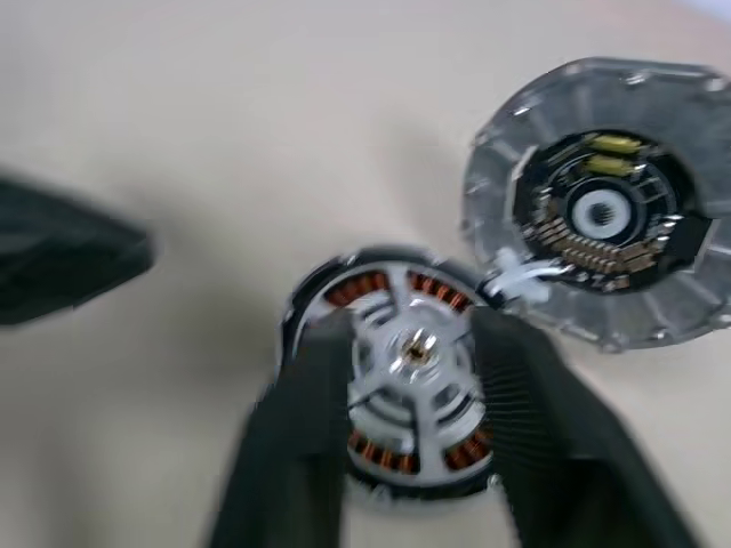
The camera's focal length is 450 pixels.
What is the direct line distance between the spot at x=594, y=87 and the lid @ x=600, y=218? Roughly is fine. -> approximately 0.04 m
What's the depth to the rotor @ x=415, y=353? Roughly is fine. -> approximately 0.14 m
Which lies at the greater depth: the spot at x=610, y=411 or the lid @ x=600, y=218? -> the lid @ x=600, y=218
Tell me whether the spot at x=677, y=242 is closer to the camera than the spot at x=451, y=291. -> yes
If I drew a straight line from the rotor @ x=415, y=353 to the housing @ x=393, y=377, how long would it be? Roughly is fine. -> approximately 0.01 m
